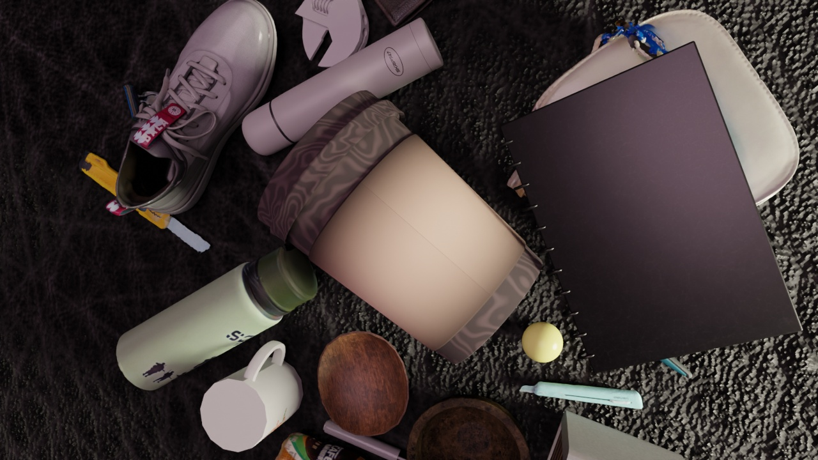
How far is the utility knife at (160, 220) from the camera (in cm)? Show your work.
Edges: (84, 158), (206, 250)
Real size across the line of sight ≈ 18.4 cm
Size in pixels = √((206 − 84)² + (250 − 158)²) = 153 px
Focal length ≈ 590 px
Depth = focal length × real size ÷ size in pixels = 590 × 18.4 ÷ 153 = 71.0 cm
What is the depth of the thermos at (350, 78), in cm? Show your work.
Edges: (246, 143), (433, 40)
Real size across the line of sight ≈ 22.5 cm
Size in pixels = √((433 − 246)² + (143 − 40)²) = 213 px
Depth = focal length × real size ÷ size in pixels = 590 × 22.5 ÷ 213 = 62.3 cm
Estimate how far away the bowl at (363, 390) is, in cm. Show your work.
Edges: (363, 331), (363, 436)
Real size across the line of sight ≈ 11.4 cm
Size in pixels = 436 − 331 = 105 px
Depth = focal length × real size ÷ size in pixels = 590 × 11.4 ÷ 105 = 64.1 cm
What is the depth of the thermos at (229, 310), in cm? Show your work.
Edges: (121, 372), (311, 263)
Real size across the line of sight ≈ 24.4 cm
Size in pixels = √((311 − 121)² + (372 − 263)²) = 219 px
Depth = focal length × real size ÷ size in pixels = 590 × 24.4 ÷ 219 = 65.7 cm
